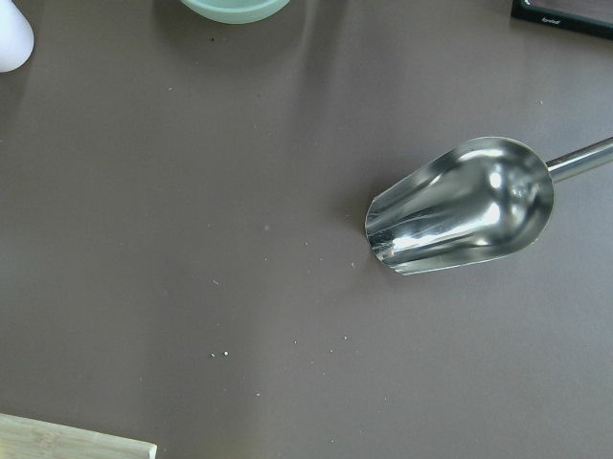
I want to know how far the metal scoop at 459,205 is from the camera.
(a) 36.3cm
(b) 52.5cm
(a) 36.3cm
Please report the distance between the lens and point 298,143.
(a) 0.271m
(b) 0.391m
(b) 0.391m
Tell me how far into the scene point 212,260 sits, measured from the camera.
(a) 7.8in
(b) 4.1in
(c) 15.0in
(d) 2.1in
(c) 15.0in
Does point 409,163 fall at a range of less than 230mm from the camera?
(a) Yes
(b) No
(b) No
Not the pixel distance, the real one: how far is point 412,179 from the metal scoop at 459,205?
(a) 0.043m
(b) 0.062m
(a) 0.043m
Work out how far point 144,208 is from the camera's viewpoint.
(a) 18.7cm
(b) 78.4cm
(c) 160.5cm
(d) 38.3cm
(d) 38.3cm
